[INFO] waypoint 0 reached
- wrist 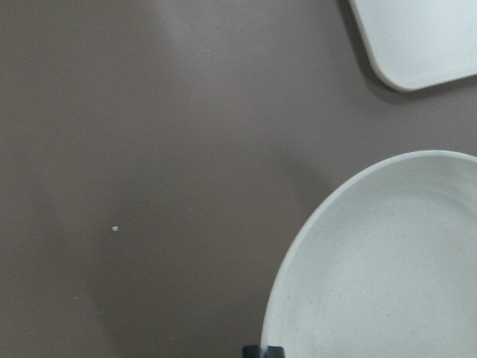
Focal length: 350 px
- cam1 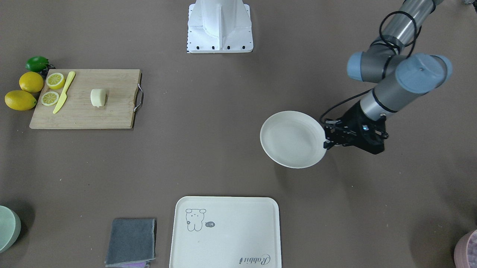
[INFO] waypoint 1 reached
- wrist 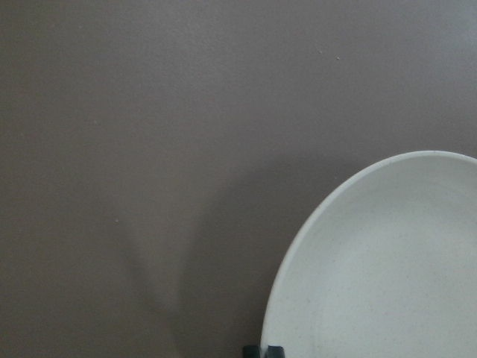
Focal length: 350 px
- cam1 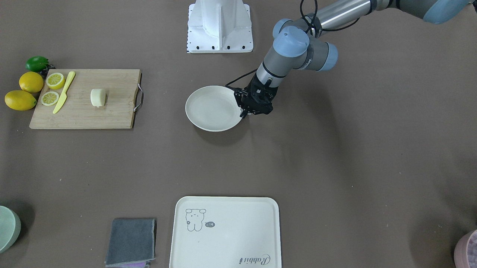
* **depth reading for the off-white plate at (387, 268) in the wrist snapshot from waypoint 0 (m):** 0.20
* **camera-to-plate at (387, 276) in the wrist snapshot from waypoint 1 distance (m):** 0.21
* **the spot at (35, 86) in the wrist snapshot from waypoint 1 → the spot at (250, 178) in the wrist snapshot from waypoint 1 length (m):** 0.14
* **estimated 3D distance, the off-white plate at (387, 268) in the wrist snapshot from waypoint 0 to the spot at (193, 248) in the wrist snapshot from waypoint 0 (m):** 0.14
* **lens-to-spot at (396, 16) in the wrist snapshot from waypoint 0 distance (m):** 0.34
